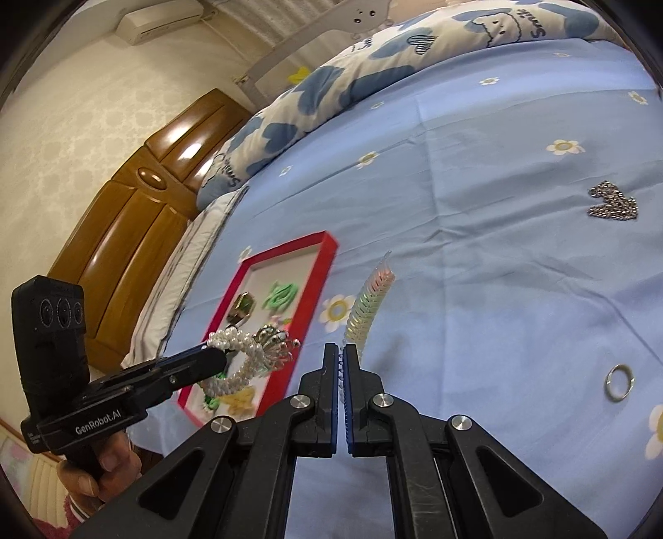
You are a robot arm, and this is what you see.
### Depth to the comb at x=369, y=305, please. Answer in inches. Number only.
6.3

### Tell me how far into the scene the surface at x=314, y=434 sits, measured from the camera. Answer in inches. Number only.
2.7

### Determine whether the surface at x=222, y=100 is located at a distance greater than 100 in from the camera. True or false?
false

### From where this photo was taken, how far away is the surface at x=228, y=418 (inches)? Number only.
2.7

### I'm trying to tell which is farther from the camera, the surface at x=202, y=477 or the surface at x=149, y=311.
surface at x=149, y=311

### Less than 10 in from the camera: is that where the surface at x=223, y=366 is? True or false?
true

### What's the distance from my viewpoint to the surface at x=468, y=198 (inches)? Number only.
9.4

